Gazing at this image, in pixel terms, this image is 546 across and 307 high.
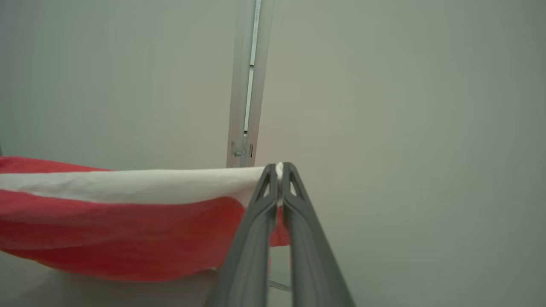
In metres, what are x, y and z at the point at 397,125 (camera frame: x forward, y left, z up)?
(0.457, -0.273, 0.057)

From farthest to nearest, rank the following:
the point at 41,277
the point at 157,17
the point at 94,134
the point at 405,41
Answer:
the point at 94,134 → the point at 157,17 → the point at 405,41 → the point at 41,277

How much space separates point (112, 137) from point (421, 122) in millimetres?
803

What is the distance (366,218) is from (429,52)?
1.287 feet

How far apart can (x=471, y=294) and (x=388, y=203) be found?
0.35m

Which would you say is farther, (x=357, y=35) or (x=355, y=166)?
(x=355, y=166)

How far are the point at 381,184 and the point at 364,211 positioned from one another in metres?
0.08

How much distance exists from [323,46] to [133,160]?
0.60 meters

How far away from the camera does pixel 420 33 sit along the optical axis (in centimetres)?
40.6

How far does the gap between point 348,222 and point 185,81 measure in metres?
0.54

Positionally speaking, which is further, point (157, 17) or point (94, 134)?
point (94, 134)

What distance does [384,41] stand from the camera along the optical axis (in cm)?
42.2

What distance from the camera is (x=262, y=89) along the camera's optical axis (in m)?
0.49

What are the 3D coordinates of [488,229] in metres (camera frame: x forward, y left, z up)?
(0.470, -0.506, -0.181)

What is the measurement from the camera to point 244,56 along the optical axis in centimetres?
47.6

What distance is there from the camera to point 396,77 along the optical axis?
1.425 ft

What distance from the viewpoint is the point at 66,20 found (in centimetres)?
53.8

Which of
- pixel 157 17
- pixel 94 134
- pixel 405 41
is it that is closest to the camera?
pixel 405 41

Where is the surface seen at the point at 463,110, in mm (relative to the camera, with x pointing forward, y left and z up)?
(425, -396, 87)

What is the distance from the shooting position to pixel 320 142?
0.50 meters

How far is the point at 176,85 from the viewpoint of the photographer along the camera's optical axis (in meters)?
0.53

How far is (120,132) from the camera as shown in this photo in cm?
59.7
